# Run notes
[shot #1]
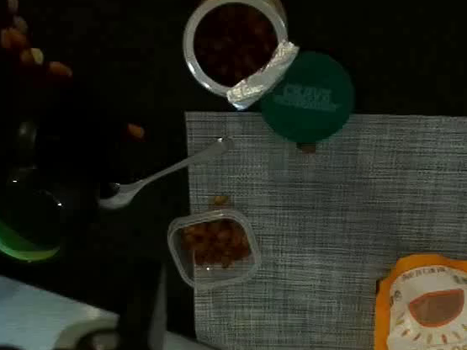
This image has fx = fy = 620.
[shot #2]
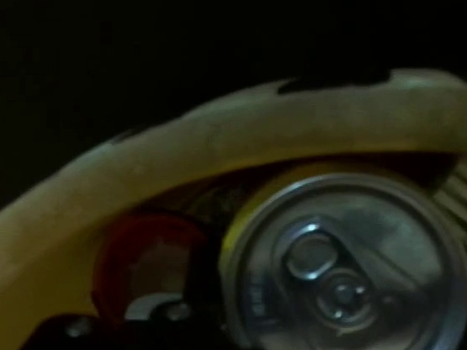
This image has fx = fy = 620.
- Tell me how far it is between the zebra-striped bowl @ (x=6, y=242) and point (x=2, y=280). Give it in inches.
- 0.5 inches
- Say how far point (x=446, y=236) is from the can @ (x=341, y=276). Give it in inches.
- 0.9 inches
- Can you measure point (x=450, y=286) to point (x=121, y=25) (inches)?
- 7.6 inches
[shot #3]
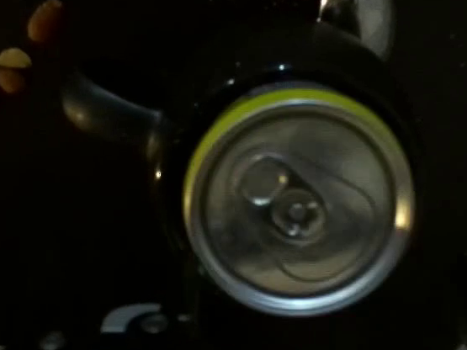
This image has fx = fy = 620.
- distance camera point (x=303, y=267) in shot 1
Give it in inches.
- 26.9 inches
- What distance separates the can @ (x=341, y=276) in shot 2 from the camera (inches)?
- 5.4 inches
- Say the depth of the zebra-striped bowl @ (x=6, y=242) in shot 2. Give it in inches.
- 5.7 inches
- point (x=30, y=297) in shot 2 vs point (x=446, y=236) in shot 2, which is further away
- Point (x=30, y=297) in shot 2
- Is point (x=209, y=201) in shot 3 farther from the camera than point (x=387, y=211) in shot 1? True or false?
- False
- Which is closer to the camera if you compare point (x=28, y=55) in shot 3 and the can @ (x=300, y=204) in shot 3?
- The can @ (x=300, y=204) in shot 3
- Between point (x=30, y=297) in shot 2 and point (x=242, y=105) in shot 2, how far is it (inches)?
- 3.8 inches
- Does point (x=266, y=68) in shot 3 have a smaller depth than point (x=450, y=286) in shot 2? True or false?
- False
